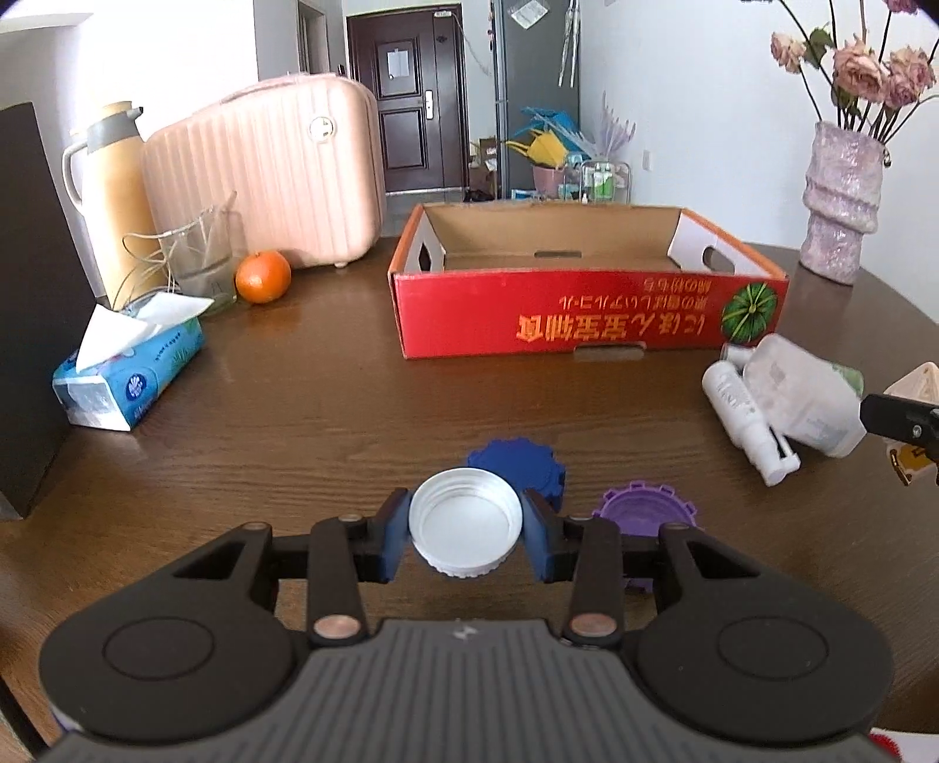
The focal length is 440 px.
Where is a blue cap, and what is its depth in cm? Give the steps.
Pixel: (526, 465)
Edges: (487, 445), (563, 485)
Size in pixels = sqrt((563 - 487)^2 + (485 - 445)^2) = 86 px
Physical size ≈ 4.6 cm
Distance = focal length * physical size / size in pixels = 440 * 4.6 / 86 = 23.5 cm
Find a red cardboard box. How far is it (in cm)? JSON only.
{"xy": [497, 276], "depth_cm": 29.2}
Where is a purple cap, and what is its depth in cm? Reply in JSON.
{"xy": [640, 507], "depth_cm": 19.3}
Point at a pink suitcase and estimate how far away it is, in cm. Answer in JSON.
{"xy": [298, 149], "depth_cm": 40.9}
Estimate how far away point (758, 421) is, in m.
0.22
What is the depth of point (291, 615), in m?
0.17
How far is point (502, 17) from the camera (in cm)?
207.6
